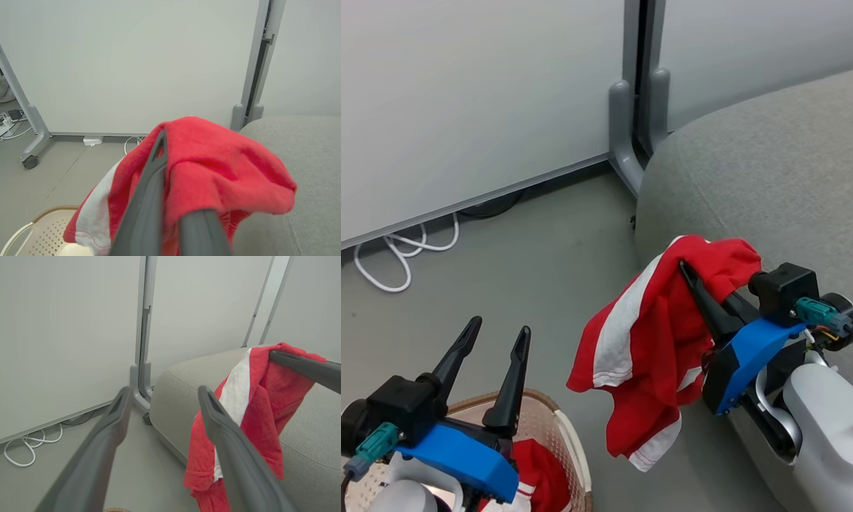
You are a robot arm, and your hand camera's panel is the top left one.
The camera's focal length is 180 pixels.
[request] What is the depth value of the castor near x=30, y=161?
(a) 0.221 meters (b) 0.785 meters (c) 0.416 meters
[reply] b
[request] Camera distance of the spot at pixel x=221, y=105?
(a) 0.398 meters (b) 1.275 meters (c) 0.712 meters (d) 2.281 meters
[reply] c
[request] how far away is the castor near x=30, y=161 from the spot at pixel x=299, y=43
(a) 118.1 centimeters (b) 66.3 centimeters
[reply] a
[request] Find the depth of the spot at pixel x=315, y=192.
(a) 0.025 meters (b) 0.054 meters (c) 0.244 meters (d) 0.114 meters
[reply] c
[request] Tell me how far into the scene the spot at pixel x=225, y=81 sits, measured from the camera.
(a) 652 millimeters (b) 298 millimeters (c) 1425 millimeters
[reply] a
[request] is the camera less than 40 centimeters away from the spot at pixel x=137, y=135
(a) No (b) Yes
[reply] a
